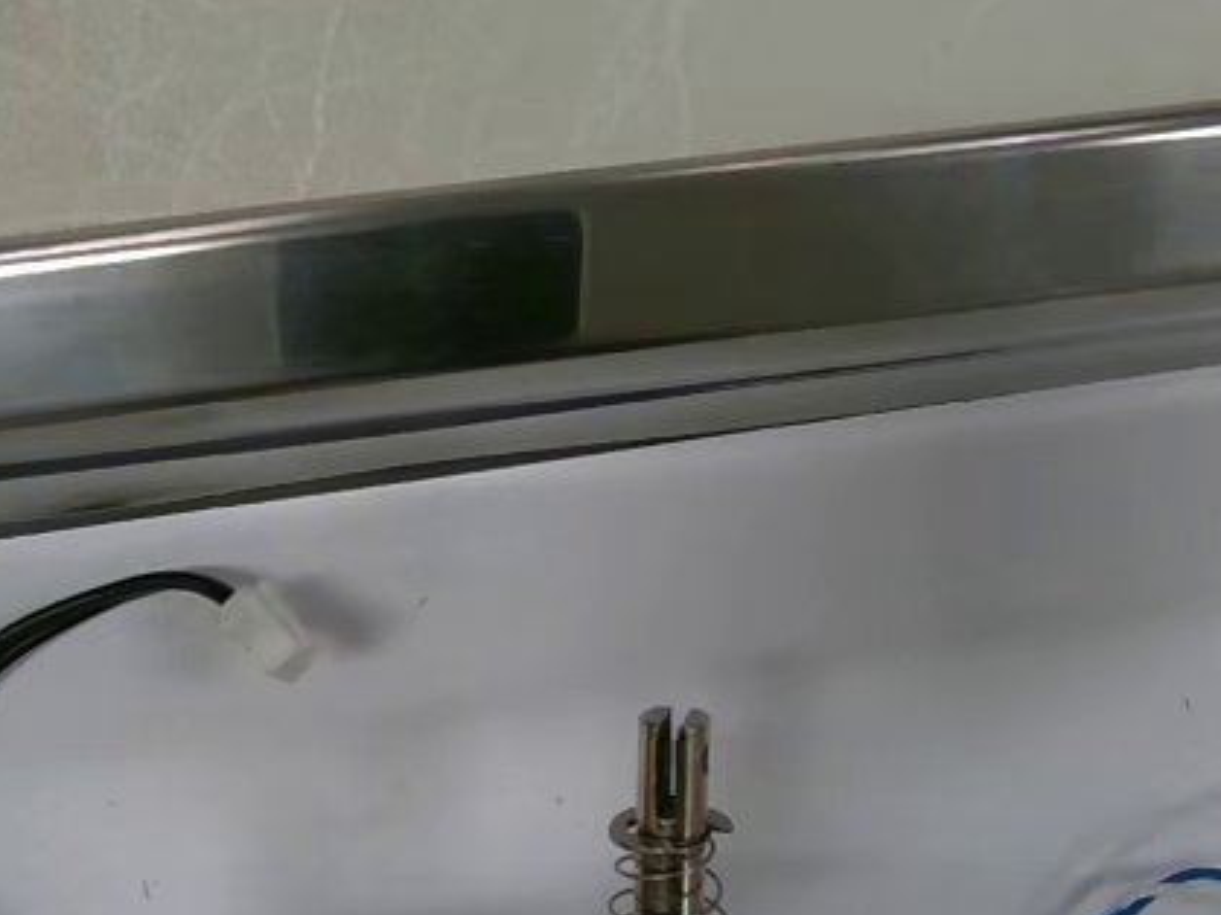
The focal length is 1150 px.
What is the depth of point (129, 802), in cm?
11.4
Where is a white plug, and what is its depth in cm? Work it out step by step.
Location: (266, 622)
Edges: (236, 591), (305, 667)
Apparent size = sqrt((305 - 236)**2 + (667 - 591)**2) = 103 px
Real size ~ 1.0 cm
Distance from the camera = focal length * real size / apparent size = 1150 * 1.0 / 103 = 11.2 cm
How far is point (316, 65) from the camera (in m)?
0.104
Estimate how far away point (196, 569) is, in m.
0.110
